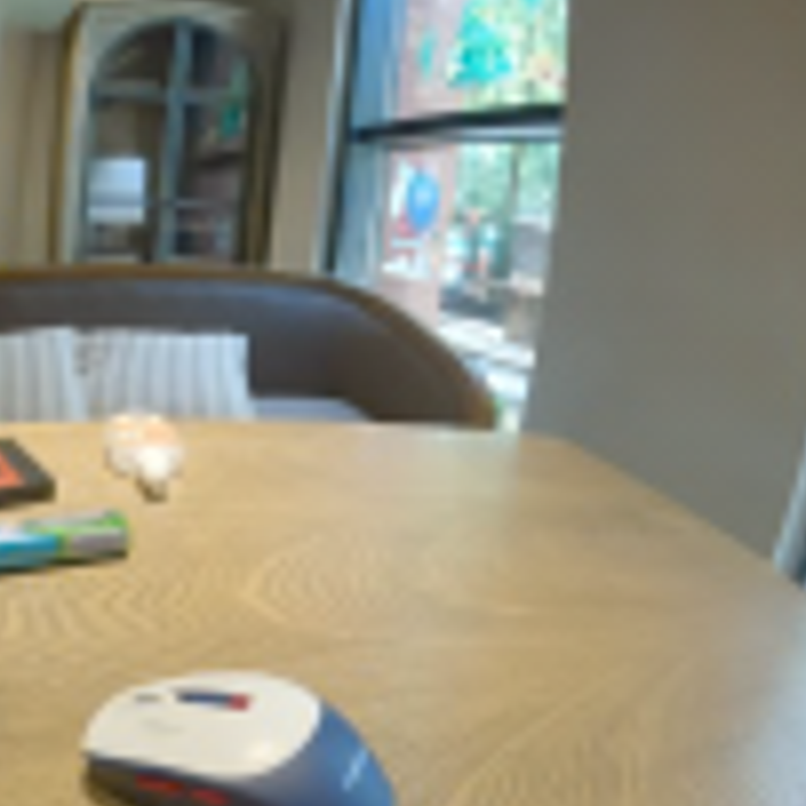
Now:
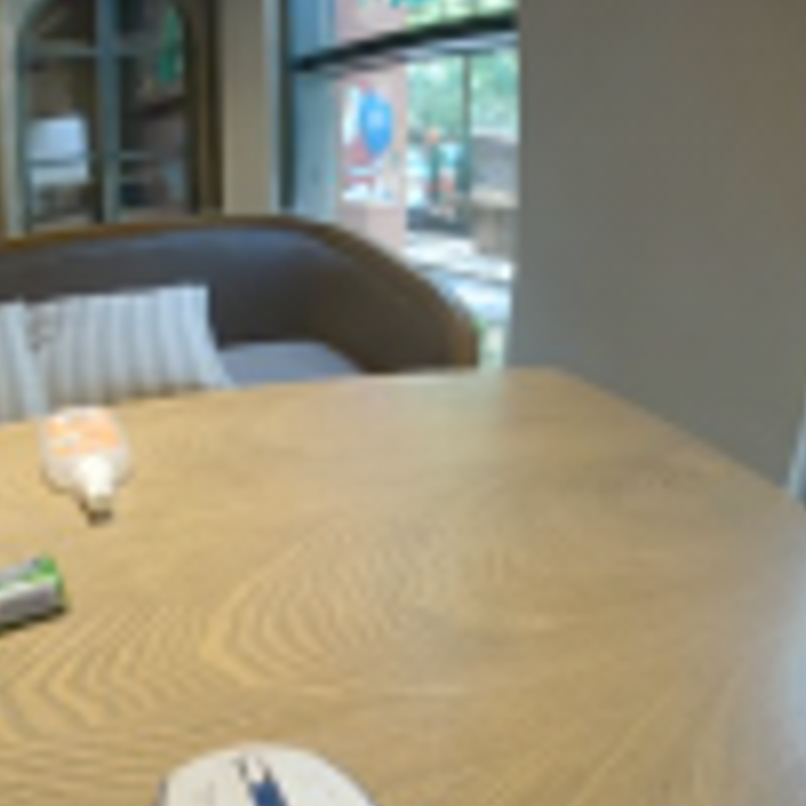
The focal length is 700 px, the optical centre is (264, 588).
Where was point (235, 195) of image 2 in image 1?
[280, 254]
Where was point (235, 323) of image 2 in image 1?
[269, 374]
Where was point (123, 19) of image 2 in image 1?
[196, 68]
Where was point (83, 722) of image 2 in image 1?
[140, 630]
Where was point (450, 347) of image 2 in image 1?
[467, 413]
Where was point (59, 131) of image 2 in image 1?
[122, 170]
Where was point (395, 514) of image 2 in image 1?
[403, 524]
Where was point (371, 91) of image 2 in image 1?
[421, 168]
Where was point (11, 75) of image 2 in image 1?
[83, 108]
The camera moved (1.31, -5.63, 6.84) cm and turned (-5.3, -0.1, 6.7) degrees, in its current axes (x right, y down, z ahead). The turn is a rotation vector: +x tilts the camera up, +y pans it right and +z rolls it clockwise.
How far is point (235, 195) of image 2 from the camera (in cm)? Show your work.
Match in image 1: (280, 254)
Lens distortion: too large to triangulate
Depth by eye: about 225.8 cm
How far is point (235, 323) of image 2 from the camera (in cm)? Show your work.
Match in image 1: (269, 374)
Lens distortion: too large to triangulate
Depth by eye: about 138.3 cm
